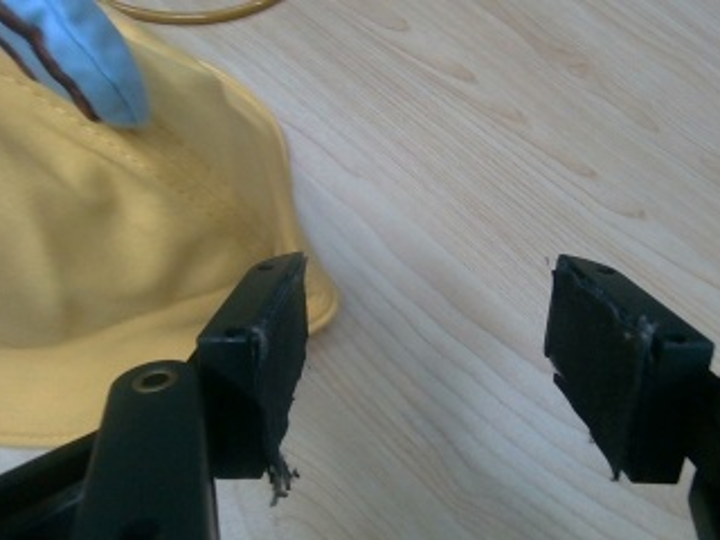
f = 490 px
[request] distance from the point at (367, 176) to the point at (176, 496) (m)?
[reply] 0.205 m.
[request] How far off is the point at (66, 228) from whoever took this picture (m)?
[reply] 0.124 m.
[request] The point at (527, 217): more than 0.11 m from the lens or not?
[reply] Yes.
